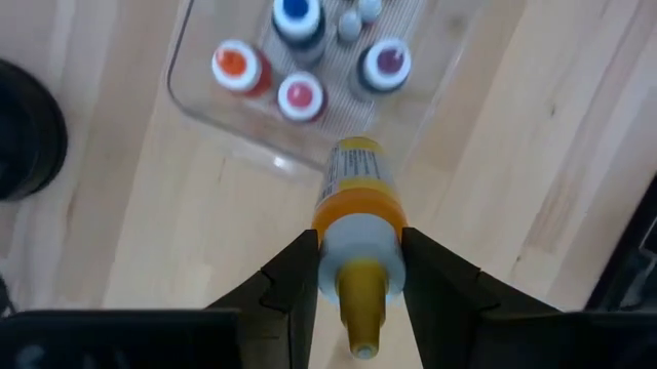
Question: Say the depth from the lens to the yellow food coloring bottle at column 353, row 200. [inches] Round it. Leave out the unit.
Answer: 4

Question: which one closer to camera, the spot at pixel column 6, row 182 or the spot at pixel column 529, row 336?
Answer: spot at pixel column 529, row 336

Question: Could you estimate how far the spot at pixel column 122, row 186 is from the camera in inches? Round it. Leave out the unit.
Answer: 12

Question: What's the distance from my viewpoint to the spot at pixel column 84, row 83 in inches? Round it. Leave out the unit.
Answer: 11

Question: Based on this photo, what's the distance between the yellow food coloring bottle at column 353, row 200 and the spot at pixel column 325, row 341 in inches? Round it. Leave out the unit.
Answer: 11

